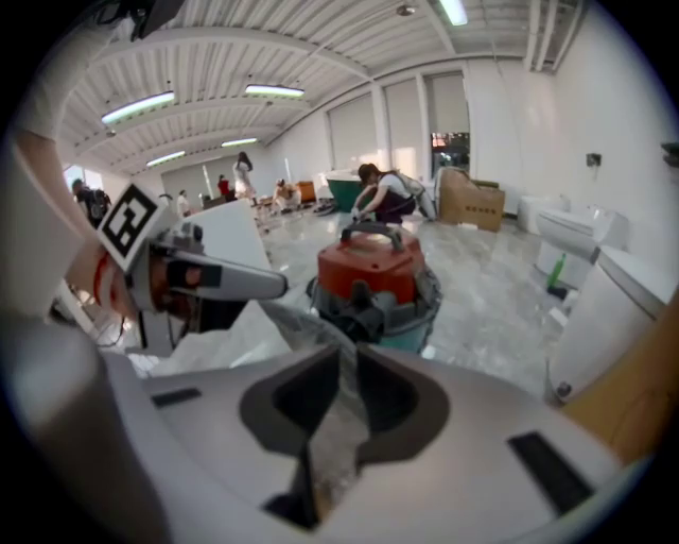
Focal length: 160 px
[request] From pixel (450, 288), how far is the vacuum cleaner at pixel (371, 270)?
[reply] approximately 0.77 metres
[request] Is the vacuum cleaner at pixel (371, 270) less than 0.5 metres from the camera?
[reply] yes
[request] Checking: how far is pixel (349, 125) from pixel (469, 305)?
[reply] approximately 4.47 metres
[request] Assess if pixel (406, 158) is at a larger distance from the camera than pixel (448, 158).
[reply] yes
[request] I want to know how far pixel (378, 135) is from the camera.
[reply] approximately 2.82 metres
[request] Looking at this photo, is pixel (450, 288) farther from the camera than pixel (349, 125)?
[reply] no
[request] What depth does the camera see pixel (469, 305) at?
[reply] approximately 0.66 metres
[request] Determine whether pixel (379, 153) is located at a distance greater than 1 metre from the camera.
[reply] yes
